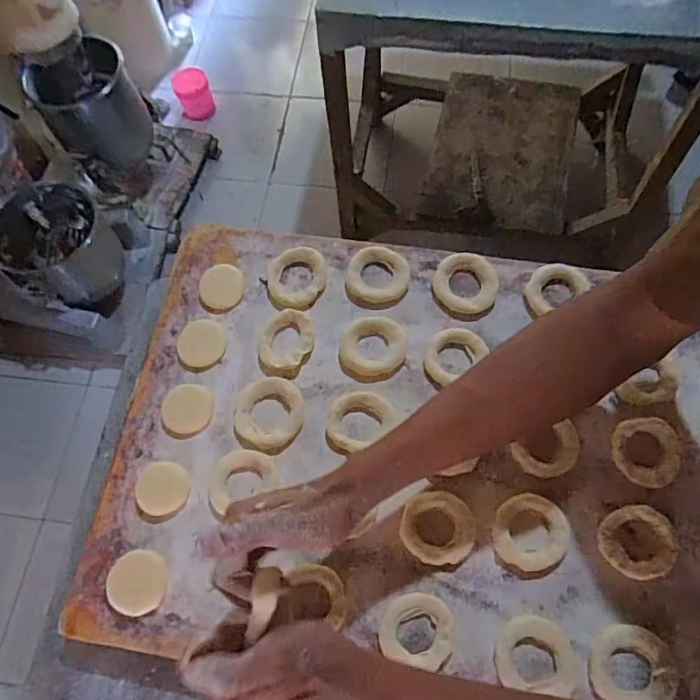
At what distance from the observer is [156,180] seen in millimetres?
1764

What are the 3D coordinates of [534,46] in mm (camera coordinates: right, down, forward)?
(382, -619, 1112)

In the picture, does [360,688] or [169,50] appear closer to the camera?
[360,688]

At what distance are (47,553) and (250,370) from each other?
3.901 ft

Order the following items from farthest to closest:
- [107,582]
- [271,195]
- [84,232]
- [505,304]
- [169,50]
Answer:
[169,50], [271,195], [84,232], [505,304], [107,582]

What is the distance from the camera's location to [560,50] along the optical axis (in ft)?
3.710

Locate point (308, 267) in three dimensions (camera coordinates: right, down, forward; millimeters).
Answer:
(-42, -84, 558)

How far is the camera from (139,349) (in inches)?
59.68

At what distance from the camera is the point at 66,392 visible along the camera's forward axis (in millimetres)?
1617

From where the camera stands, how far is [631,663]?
0.384 m

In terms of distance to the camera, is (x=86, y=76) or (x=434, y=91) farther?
(x=434, y=91)

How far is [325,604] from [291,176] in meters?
1.651

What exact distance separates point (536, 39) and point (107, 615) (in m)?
1.231

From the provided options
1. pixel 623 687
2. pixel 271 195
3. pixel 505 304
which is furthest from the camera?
pixel 271 195

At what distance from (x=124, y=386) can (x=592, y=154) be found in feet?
5.613

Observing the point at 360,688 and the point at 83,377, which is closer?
the point at 360,688

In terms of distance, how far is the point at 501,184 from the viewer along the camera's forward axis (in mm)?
1626

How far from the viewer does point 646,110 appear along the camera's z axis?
1.795 meters

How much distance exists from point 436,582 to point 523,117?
5.594ft

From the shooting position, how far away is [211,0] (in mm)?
2370

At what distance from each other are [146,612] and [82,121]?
5.208 ft

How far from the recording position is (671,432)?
0.453 meters

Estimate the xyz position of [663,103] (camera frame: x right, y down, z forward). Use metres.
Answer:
(1.045, -0.811, 1.753)
